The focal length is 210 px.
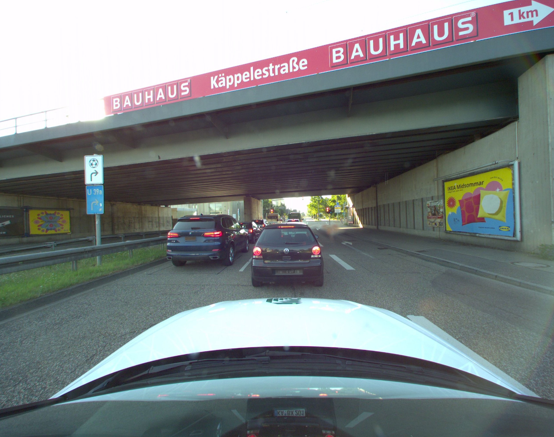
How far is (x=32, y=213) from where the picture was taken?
854 inches

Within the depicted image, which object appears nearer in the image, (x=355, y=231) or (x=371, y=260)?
(x=371, y=260)

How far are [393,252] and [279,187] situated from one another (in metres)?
16.6

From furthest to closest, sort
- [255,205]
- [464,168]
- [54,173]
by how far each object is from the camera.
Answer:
[255,205], [54,173], [464,168]

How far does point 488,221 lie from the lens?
8.34 metres

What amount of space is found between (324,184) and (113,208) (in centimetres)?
2970

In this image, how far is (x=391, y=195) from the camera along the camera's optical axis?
1774cm

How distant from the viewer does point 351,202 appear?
3279 cm

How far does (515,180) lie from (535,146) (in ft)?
3.75

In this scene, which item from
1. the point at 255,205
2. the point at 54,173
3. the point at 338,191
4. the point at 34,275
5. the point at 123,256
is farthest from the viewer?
the point at 255,205

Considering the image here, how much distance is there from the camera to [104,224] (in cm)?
2947

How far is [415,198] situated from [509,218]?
672cm

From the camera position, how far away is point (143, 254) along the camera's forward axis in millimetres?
8812

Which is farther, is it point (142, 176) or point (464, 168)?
point (142, 176)

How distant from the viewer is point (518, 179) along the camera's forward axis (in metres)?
7.15

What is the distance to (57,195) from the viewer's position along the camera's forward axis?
2447cm

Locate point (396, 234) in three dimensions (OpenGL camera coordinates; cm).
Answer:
(871, -116, -1529)

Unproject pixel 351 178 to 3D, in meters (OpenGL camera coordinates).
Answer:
(7.23, 3.79, -20.26)

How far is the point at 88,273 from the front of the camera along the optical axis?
5.66 m

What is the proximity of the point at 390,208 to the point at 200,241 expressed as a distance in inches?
669

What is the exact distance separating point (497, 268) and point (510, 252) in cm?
253

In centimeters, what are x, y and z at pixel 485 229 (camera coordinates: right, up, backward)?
(851, -44, -848)

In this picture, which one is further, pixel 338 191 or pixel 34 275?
pixel 338 191
